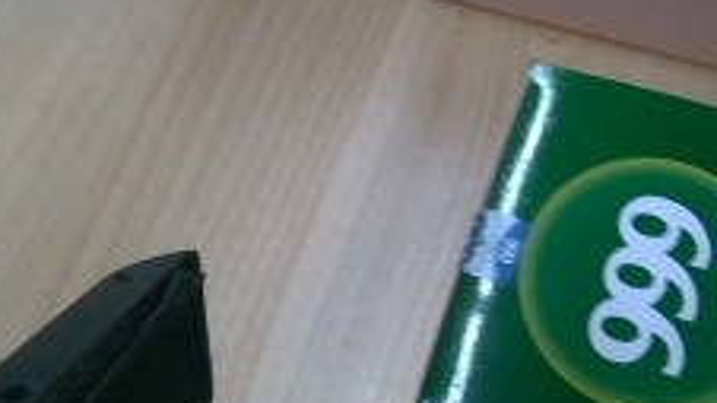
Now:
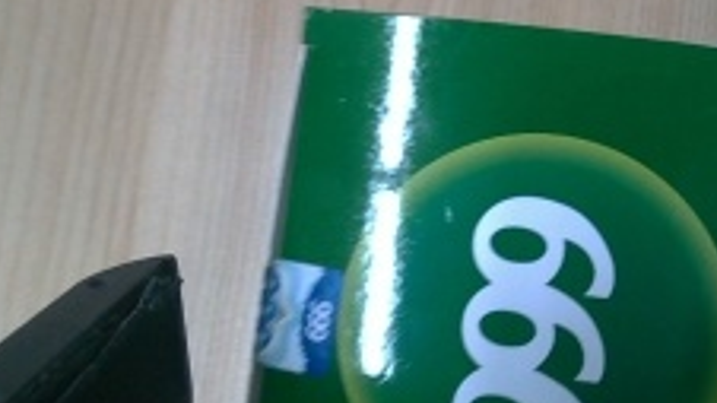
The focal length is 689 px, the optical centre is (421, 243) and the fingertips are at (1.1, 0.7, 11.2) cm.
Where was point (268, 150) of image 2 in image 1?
[432, 174]
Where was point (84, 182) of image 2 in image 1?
[283, 177]
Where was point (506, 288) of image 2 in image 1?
[638, 250]
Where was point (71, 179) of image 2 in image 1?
[274, 173]
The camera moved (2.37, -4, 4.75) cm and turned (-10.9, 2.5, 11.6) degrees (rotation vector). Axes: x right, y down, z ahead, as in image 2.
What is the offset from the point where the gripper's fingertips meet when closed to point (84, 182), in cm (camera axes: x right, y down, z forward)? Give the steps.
Same point in image 1: (283, 177)
Lens distortion: small
Corrected for the turn = (283, 177) rotated by (10.9, -2.5, -11.6) degrees = (222, 74)
Parallax in x = 222 - 84 = 138 px
Pixels from centre = 222 - 421 = -199 px
Depth = (focal length * move right - pixels from centre * move ahead) / parallax = (689 * 2.37 - (-199) * 4.75) / 138 = (1632.93 - (-945.25)) / 138 = 2578.18 / 138 = 18.7 cm
Right of the camera = (x - centre x) * depth / focal length = (84 - 421) * 18.7 / 689 = -9.1 cm
Down from the camera = (y - centre y) * depth / focal length = (182 - 243) * 18.7 / 689 = -1.7 cm
From the fingertips = (right, down, depth) - fingertips = (-9.1, -1.7, 18.7) - (1.1, 0.7, 11.2) = (-10.2, -2.4, 7.5) cm
Between the fingers? no
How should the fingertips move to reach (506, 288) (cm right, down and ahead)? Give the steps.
Same point in image 1: (638, 250)
Lens distortion: small
Corrected for the turn = (638, 250) rotated by (10.9, -2.5, -11.6) degrees = (594, 78)
Parallax in y = 78 - 288 = -210 px
Pixels from centre = 78 - 243 = -165 px
Depth = (focal length * move down - pixels from centre * move ahead) / parallax = (689 * (-4) - (-165) * 4.75) / (-210) = (-2756 - (-783.75)) / (-210) = -1972.25 / (-210) = 9.4 cm
Right of the camera = (x - centre x) * depth / focal length = (506 - 421) * 9.4 / 689 = 1.2 cm
Down from the camera = (y - centre y) * depth / focal length = (288 - 243) * 9.4 / 689 = 0.6 cm
From the fingertips = (right, down, depth) - fingertips = (1.2, 0.6, 9.4) - (1.1, 0.7, 11.2) = (0.1, -0.1, -1.8) cm
Between the fingers? yes
